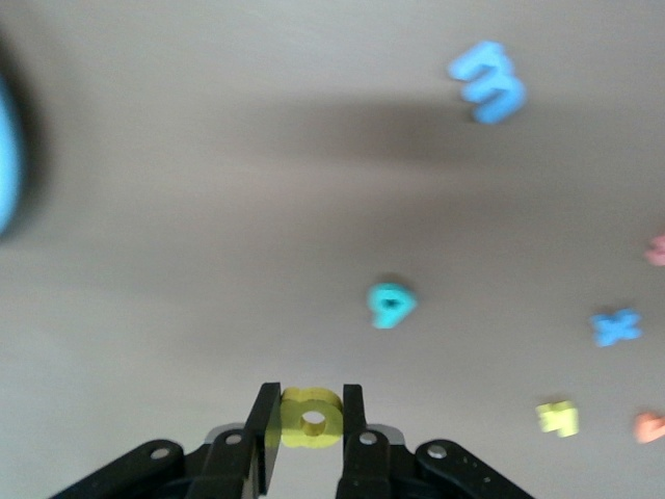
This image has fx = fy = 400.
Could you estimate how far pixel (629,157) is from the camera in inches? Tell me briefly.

Looks like 8.9 inches.

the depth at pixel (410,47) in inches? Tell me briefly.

Roughly 8.2 inches.

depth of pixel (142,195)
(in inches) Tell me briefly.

Maybe 10.3 inches.

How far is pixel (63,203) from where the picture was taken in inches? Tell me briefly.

I'd say 10.6 inches.

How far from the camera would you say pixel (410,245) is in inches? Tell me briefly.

Maybe 10.4 inches.

